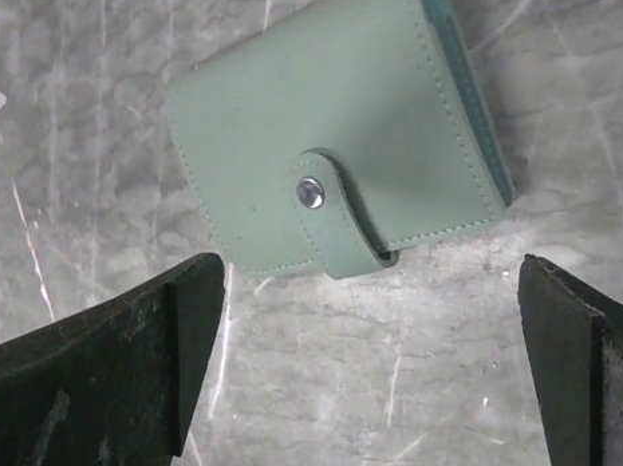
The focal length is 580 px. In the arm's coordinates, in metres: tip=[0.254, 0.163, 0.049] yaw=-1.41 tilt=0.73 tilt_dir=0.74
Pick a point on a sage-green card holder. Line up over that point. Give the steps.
Sage-green card holder: at (336, 138)
Going straight down, the gripper lands at: (415, 235)
Offset right in the image ≈ -0.023 m
Offset up in the image ≈ 0.028 m
Image right, in the arm's axes = (cos(yaw), sin(yaw)) = (cos(-1.41), sin(-1.41)) = (0.160, -0.987)
Image up, in the arm's axes = (-sin(yaw), cos(yaw)) = (0.987, 0.160)
Move = offset right * image right + offset up * image up = -0.023 * (0.160, -0.987) + 0.028 * (0.987, 0.160) = (0.024, 0.027) m
Goal = tip + move = (0.254, 0.163) + (0.024, 0.027) = (0.278, 0.190) m
Length of the move = sqrt(0.024^2 + 0.027^2) = 0.036 m
Lined up before moving (within 0.02 m)? 0.036 >= 0.02, so no
